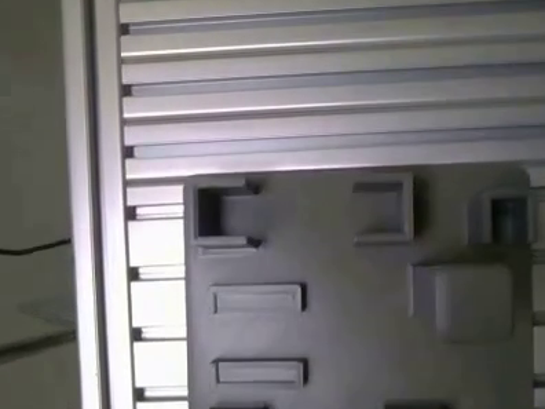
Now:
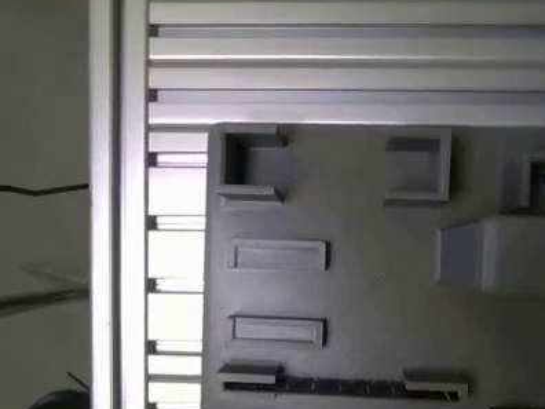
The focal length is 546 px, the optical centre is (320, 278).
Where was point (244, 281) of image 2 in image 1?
[224, 326]
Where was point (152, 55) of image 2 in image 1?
[126, 114]
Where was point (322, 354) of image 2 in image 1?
[304, 393]
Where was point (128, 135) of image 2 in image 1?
[107, 193]
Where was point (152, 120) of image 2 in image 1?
[129, 176]
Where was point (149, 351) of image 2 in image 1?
[137, 398]
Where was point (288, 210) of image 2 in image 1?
[263, 255]
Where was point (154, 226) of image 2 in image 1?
[137, 277]
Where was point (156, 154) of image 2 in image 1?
[134, 208]
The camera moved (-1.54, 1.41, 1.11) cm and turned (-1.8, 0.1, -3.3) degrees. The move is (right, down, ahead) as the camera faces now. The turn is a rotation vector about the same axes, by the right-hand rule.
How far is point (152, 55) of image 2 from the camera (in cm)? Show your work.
In image 1: (126, 114)
Lens distortion: small
Corrected for the turn = (126, 114) rotated by (1.8, -0.1, 3.3) degrees = (133, 84)
Shift in y = 84 - 55 = 29 px
Pixels from centre = 84 - 278 = -194 px
Depth = (focal length * move down - pixels from centre * move ahead) / shift = (546 * 1.41 - (-194) * 1.11) / 29 = (769.86 - (-215.34)) / 29 = 985.2 / 29 = 34.0 cm
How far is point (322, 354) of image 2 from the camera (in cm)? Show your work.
In image 1: (304, 393)
Lens distortion: small
Corrected for the turn = (304, 393) rotated by (1.8, -0.1, 3.3) degrees = (297, 374)
Shift in x = 297 - 322 = -25 px
Pixels from centre = 297 - 320 = -23 px
Depth = (focal length * move right - pixels from centre * move ahead) / shift = (546 * (-1.54) - (-23) * 1.11) / (-25) = (-840.84 - (-25.53)) / (-25) = -815.31 / (-25) = 32.6 cm
